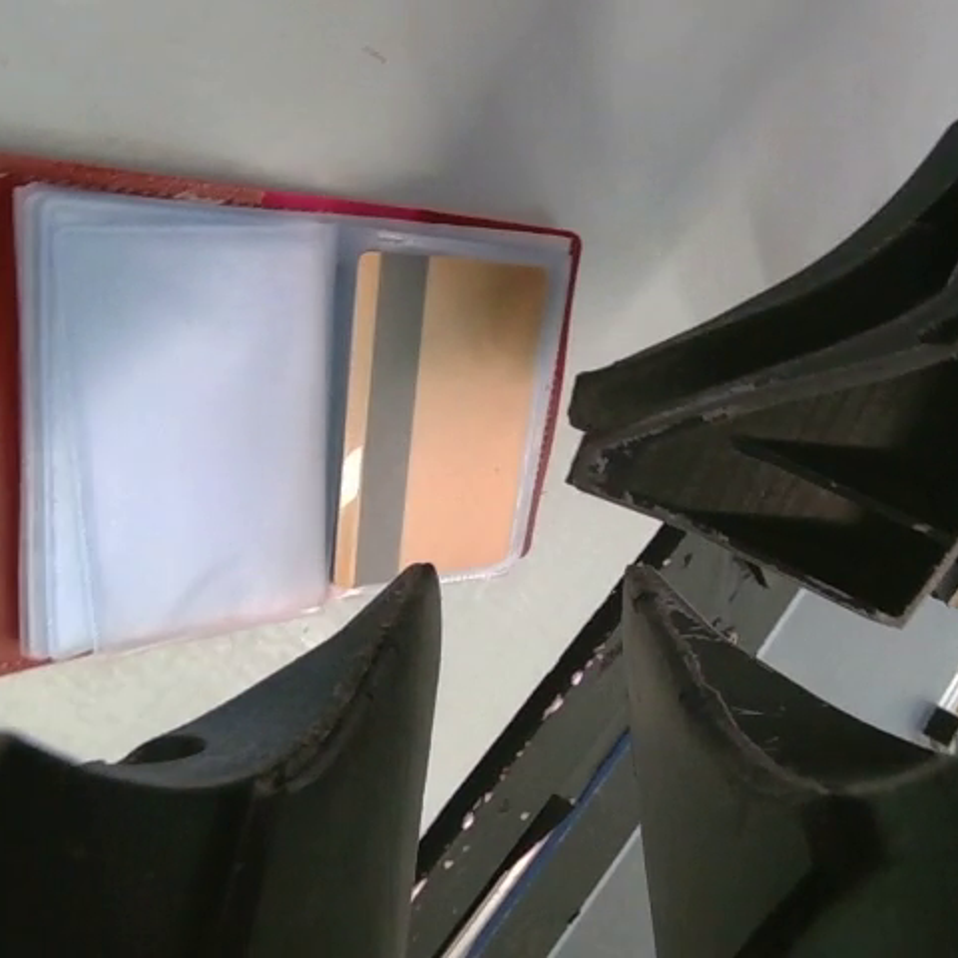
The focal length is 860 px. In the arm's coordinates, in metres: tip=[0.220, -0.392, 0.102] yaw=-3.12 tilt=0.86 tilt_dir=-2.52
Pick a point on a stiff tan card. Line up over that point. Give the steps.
Stiff tan card: at (448, 324)
Spot straight below the gripper: (299, 459)
Error right in the image ~ 0.043 m
Error up in the image ~ 0.025 m
Image right, in the arm's axes = (cos(yaw), sin(yaw)) = (cos(-3.12), sin(-3.12)) = (-1.000, -0.022)
Image up, in the arm's axes = (-sin(yaw), cos(yaw)) = (0.022, -1.000)
Move = error right * image right + error up * image up = 0.043 * (-1.000, -0.022) + 0.025 * (0.022, -1.000) = (-0.042, -0.026) m
Target = tip + move = (0.220, -0.392) + (-0.042, -0.026) = (0.178, -0.418) m
Distance to move = sqrt((-0.042)**2 + (-0.026)**2) = 0.049 m
Already lined up (within 0.02 m)? 0.049 >= 0.02, so no
